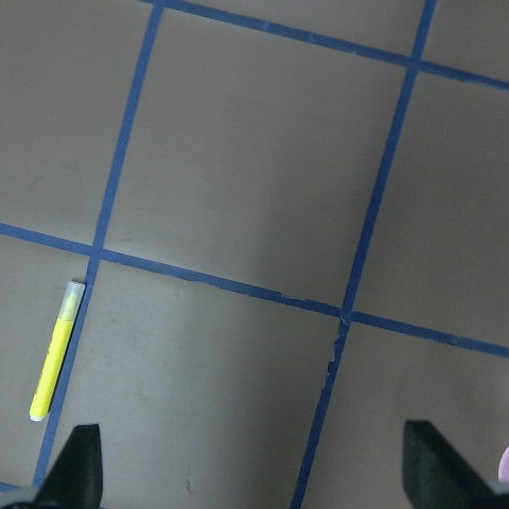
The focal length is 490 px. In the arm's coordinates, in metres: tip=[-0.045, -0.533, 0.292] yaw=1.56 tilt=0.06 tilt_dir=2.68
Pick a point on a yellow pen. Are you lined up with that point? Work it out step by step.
Yellow pen: pixel (41, 402)
Going straight down, the gripper lands at: (215, 302)
Offset right in the picture ≈ -0.158 m
Offset up in the picture ≈ -0.088 m
Picture right, in the arm's axes = (cos(yaw), sin(yaw)) = (cos(1.56), sin(1.56)) = (0.011, 1.000)
Picture up, in the arm's axes = (-sin(yaw), cos(yaw)) = (-1.000, 0.011)
Move = offset right × picture right + offset up × picture up = -0.158 × (0.011, 1.000) + (-0.088) × (-1.000, 0.011) = (0.086, -0.159) m
Target = tip + move = (-0.045, -0.533) + (0.086, -0.159) = (0.041, -0.692) m
Length of the move = √(0.086² + (-0.159)²) = 0.181 m
Lined up (within 0.02 m)? 0.181 ≥ 0.02, so no
